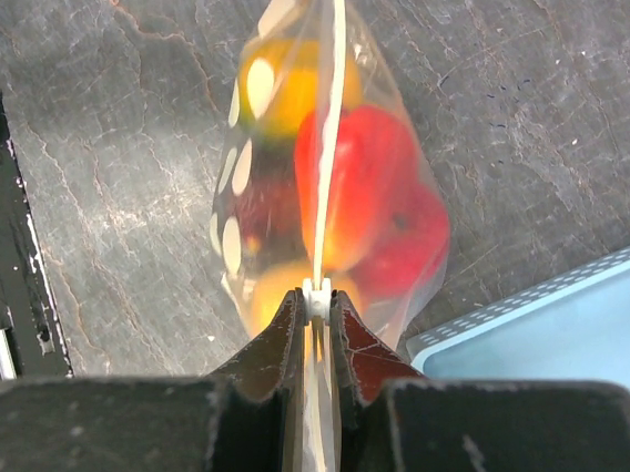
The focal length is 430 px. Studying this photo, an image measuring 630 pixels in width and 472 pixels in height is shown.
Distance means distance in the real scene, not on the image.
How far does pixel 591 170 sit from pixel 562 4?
14.9cm

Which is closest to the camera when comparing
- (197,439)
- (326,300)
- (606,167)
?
(197,439)

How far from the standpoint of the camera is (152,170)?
0.38 metres

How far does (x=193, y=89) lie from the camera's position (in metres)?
0.39

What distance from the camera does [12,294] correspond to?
0.38 meters

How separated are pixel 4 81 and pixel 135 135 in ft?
0.42

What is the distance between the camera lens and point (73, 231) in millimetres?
380

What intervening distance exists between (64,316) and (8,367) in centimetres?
6.5

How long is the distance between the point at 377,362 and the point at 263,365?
0.02 meters

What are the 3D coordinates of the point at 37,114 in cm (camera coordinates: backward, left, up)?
(-38.8, 24.6, 10.8)

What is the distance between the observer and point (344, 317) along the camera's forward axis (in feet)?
0.38

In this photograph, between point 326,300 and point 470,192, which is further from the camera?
point 470,192

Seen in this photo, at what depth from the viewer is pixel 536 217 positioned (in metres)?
0.37

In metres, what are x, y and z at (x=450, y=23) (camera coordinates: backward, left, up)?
(-0.381, -0.120, 0.187)

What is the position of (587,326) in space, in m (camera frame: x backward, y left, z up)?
(-0.360, -0.233, -0.077)

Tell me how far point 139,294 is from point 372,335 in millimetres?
321

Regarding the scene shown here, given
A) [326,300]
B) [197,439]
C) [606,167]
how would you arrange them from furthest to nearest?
[606,167]
[326,300]
[197,439]

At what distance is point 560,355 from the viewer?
0.36 m

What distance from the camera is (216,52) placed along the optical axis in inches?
15.20

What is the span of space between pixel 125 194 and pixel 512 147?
33.9 centimetres

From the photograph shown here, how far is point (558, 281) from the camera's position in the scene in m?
0.33

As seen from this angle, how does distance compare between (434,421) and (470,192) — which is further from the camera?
(470,192)
